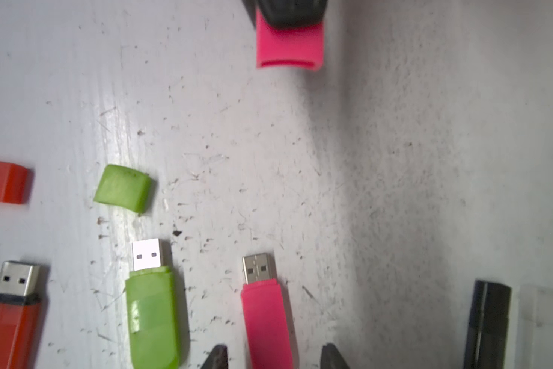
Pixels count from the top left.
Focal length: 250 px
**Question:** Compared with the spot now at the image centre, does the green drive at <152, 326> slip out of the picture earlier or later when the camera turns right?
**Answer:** earlier

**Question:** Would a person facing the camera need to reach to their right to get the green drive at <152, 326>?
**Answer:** yes

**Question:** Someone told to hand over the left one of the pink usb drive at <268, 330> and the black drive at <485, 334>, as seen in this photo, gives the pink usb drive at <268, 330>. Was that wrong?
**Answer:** no

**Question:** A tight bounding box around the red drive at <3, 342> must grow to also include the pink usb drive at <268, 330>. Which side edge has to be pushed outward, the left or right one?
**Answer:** right

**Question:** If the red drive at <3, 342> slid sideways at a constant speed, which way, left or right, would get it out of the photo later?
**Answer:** right

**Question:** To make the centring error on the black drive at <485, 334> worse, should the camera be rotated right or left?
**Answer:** left

